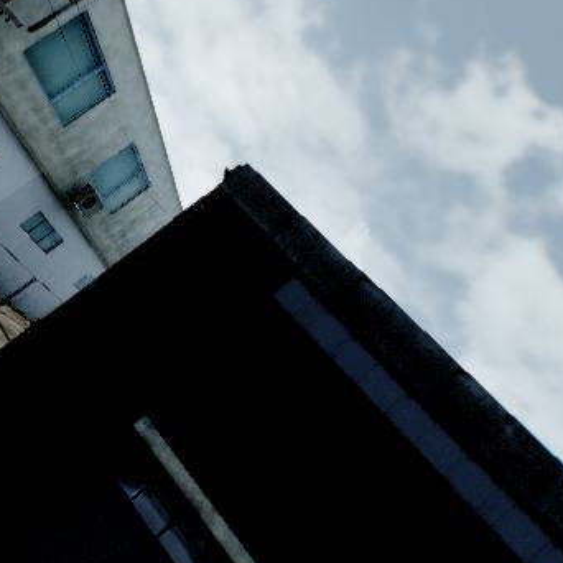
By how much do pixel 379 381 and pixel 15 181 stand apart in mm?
16910

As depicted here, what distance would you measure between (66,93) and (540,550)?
17.7 meters

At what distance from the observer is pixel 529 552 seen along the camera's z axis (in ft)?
19.1

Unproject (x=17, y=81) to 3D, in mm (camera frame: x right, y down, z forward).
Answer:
(-8148, -6147, 15343)

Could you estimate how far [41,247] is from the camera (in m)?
22.4

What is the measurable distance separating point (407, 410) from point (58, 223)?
19501 mm

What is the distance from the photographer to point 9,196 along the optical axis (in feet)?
61.1

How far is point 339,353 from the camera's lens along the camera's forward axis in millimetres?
6514

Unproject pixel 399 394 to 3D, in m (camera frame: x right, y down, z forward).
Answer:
(1.33, 1.32, 6.36)

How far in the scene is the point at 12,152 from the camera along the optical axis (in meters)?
17.3

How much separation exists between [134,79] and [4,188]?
621 centimetres

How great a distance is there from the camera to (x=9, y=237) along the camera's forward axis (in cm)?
2018

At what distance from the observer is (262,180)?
893 cm

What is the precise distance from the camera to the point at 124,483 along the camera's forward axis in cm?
756

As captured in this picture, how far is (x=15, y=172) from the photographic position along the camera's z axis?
18.0m

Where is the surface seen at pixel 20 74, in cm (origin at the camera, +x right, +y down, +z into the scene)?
(-800, -631, 1527)
